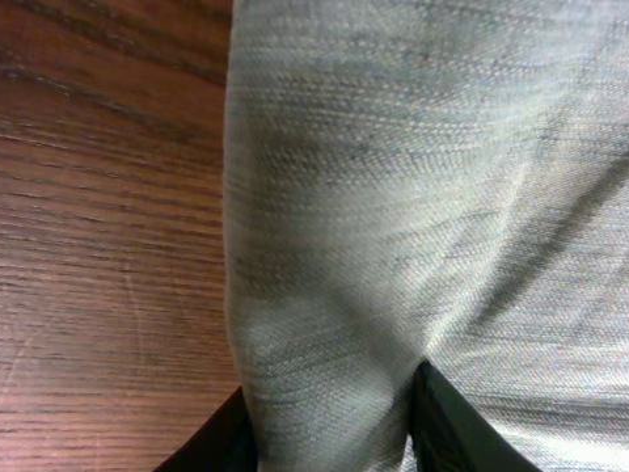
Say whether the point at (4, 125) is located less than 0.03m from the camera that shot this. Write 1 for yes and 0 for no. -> 0
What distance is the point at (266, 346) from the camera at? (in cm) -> 8.1
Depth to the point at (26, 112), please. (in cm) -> 7.4
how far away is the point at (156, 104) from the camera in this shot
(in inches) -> 3.0
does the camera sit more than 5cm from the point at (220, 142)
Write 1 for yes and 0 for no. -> 1
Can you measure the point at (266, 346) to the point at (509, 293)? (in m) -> 0.056
